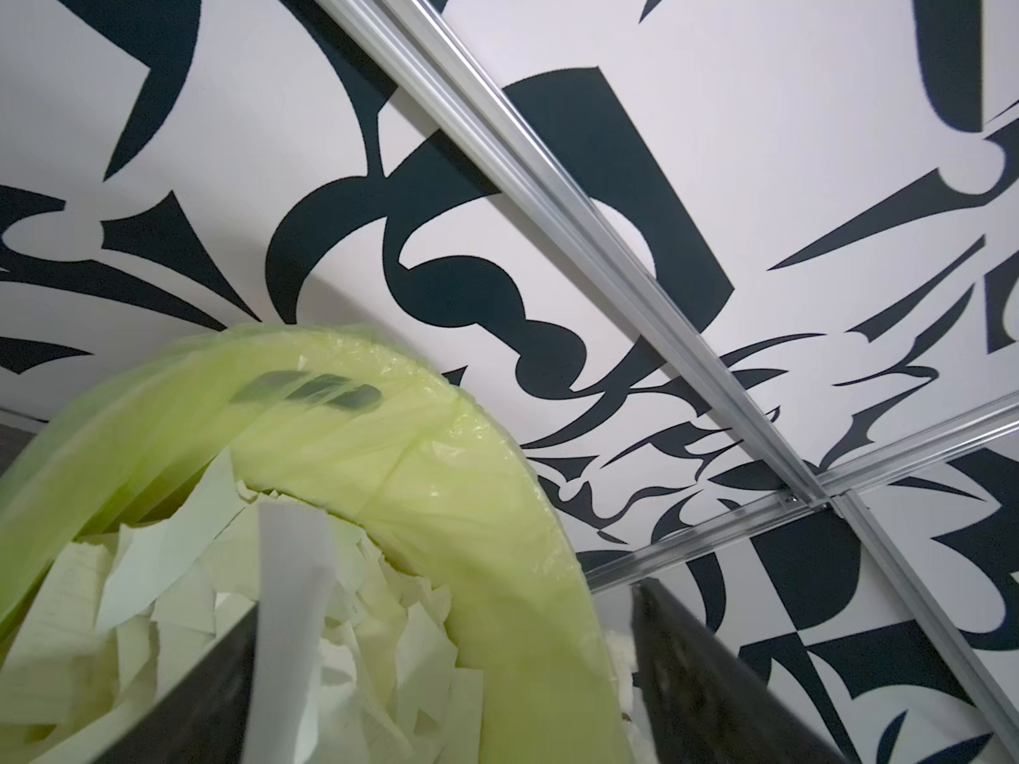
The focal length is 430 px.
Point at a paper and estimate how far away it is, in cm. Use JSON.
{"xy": [35, 681], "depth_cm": 15.2}
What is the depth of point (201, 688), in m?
0.065
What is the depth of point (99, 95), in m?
0.222
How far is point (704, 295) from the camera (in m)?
0.378
